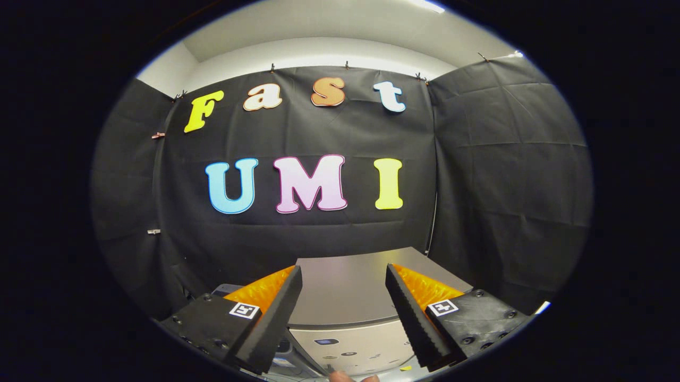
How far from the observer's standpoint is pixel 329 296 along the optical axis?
30.0 centimetres

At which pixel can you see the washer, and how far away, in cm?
(345, 297), 29.3 cm

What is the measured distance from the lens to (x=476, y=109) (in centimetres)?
60.1

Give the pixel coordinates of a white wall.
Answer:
[319, 53]

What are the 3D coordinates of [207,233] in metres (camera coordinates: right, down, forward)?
(-0.769, 0.228, 0.735)

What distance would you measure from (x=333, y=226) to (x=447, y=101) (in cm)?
109.4

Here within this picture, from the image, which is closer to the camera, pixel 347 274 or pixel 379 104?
pixel 347 274

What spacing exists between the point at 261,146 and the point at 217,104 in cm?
53.4

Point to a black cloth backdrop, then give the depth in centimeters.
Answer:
(329,239), 85.8 centimeters

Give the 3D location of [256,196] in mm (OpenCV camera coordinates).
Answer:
(-441, -10, 790)

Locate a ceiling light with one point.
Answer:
(427, 5)

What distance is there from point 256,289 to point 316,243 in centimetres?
78.2

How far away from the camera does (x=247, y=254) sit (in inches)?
30.77

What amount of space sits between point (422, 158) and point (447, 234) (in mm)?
531

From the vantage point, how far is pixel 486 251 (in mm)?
618

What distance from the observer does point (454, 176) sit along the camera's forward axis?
0.826m

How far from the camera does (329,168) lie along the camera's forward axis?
846 mm

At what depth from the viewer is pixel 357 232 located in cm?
88.1

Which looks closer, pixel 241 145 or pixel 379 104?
pixel 241 145

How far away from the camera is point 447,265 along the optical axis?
84.2cm
